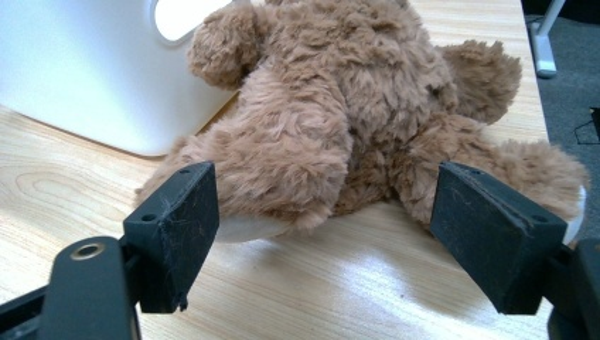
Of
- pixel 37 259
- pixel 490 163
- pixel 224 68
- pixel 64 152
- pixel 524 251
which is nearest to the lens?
pixel 524 251

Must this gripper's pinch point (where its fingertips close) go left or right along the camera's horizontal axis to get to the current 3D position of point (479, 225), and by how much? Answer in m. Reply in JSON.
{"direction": "right", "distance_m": 0.037}

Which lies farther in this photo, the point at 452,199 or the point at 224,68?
the point at 224,68

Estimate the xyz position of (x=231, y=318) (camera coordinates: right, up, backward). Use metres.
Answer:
(-0.037, -0.081, -0.168)

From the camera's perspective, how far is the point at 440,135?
15.4 cm

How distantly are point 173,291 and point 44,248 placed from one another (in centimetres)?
20.3

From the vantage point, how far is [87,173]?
0.254 m

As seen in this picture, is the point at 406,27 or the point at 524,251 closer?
the point at 524,251

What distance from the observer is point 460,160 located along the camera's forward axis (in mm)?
146

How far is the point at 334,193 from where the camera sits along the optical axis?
12.6 cm

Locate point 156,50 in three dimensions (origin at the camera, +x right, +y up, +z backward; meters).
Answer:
(-0.089, 0.074, -0.191)

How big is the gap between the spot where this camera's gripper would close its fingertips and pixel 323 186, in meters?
0.007

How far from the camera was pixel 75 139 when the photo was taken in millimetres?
285

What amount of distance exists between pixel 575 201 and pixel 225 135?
15.1 centimetres

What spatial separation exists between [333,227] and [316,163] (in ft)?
0.306

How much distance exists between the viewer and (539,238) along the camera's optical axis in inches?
2.53

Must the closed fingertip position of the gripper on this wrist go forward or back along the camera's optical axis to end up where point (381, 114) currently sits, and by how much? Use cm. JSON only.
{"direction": "forward", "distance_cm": 3.4}

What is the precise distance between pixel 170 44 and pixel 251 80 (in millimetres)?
76

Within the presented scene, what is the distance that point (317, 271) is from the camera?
0.595 ft

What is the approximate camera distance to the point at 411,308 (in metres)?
0.163

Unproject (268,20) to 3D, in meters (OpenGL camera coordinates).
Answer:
(-0.018, 0.086, -0.177)

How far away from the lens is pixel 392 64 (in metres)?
0.147

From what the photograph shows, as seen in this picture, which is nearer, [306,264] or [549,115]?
[306,264]

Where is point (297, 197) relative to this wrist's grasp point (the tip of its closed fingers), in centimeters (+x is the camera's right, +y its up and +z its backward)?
(-0.9, -0.4, -0.2)

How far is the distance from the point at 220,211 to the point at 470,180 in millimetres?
77

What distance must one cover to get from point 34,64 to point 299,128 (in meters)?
0.201

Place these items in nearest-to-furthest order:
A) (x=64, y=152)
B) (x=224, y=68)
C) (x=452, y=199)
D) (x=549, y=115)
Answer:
1. (x=452, y=199)
2. (x=224, y=68)
3. (x=64, y=152)
4. (x=549, y=115)
